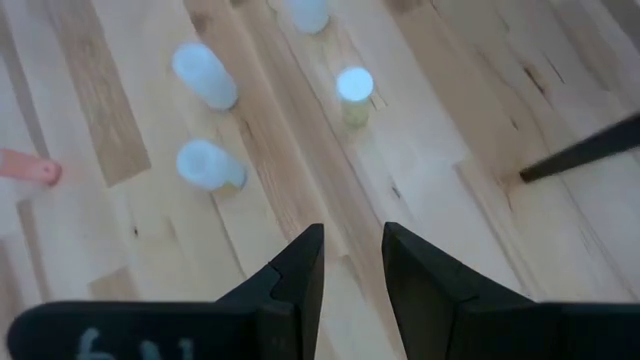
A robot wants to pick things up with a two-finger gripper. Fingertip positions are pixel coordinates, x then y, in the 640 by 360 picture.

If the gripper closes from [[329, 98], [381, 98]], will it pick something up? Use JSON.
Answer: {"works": true}

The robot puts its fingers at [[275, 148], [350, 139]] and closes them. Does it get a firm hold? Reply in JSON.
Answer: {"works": false, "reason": "misses"}

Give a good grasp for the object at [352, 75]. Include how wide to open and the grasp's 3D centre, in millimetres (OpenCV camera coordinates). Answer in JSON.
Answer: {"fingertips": [[326, 102], [384, 102]], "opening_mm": 46, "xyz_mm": [25, -64, 260]}

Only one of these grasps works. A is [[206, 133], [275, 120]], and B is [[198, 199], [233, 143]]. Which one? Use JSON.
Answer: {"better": "B", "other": "slips"}

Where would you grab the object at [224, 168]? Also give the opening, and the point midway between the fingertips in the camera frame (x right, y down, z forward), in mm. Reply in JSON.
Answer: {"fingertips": [[198, 200], [231, 142]], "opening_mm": 54, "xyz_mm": [-88, -10, 261]}

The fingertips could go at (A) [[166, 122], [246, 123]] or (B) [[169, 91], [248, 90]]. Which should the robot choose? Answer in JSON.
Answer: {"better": "B", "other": "misses"}

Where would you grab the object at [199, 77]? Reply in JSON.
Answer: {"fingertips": [[186, 101], [234, 60]]}

